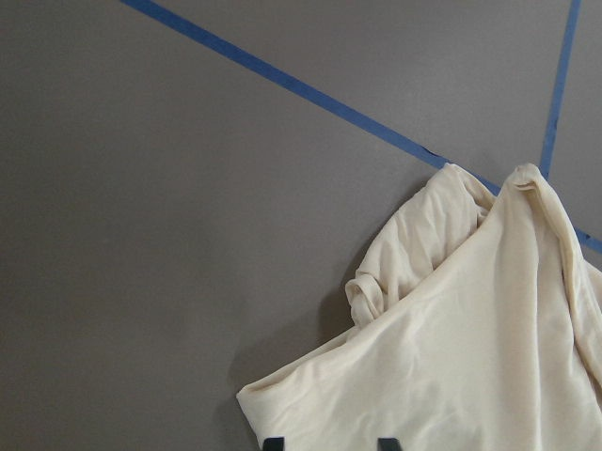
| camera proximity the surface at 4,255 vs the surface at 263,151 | the surface at 4,255 |
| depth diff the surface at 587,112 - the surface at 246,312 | 11.1 cm |
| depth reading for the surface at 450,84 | 31.6 cm |
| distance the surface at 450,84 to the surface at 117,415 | 29.7 cm |
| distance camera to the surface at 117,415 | 21.5 cm |
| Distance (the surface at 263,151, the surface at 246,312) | 9.6 cm |
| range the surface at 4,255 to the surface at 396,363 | 21.0 cm |
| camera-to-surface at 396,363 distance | 24.3 cm |
